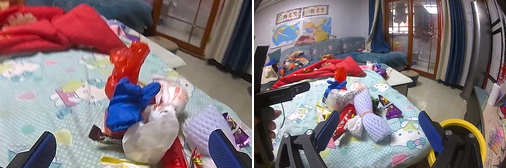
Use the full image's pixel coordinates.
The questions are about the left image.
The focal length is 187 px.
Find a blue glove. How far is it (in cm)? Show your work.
Location: (130, 102)
Edge pixels: (112, 132), (139, 85)
Size in the image = √((139 − 112)² + (132 − 85)²) = 54 px
Real size ≈ 6.8 cm
Distance = focal length × real size / size in the image = 187 × 6.8 / 54 = 23.5 cm
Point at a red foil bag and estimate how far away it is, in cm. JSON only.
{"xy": [130, 66], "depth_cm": 26.5}
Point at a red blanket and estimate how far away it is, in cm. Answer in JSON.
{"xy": [9, 35], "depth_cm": 40.7}
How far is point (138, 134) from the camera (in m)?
0.204
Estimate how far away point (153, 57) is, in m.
0.523
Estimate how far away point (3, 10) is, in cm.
46.5
